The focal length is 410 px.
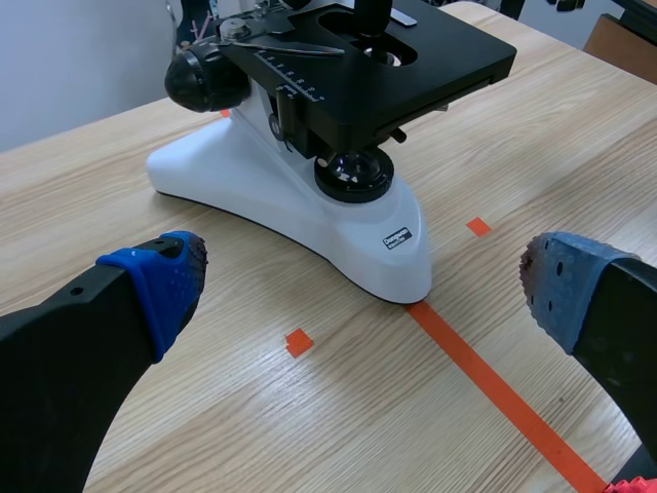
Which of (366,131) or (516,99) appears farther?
(516,99)

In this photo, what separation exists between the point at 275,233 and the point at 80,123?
3.612 ft

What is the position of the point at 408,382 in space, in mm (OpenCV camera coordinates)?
(57, 97, 303)

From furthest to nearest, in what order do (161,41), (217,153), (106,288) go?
(161,41)
(217,153)
(106,288)

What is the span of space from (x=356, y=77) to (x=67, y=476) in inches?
8.97

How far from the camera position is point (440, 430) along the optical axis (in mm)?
282

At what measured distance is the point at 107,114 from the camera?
123.5 cm

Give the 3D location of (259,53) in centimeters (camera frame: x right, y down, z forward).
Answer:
(-4.6, -12.5, 25.1)

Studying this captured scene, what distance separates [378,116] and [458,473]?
23.3 centimetres

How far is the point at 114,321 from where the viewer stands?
0.263 feet

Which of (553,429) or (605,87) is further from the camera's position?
(605,87)

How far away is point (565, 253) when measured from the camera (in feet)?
0.309

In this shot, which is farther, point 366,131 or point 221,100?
point 221,100

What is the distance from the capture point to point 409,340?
12.74 inches

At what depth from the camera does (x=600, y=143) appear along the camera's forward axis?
49.3cm

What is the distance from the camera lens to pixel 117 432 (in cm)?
27.5

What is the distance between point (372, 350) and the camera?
1.043 feet

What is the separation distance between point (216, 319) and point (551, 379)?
0.268 metres

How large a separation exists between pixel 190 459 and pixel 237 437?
0.107 feet

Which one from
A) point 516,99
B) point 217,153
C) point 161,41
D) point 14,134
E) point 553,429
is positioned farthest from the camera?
point 161,41

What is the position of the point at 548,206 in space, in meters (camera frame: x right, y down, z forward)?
(0.228, -0.049, 0.422)

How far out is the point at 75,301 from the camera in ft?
0.238

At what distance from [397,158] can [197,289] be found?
0.391 meters
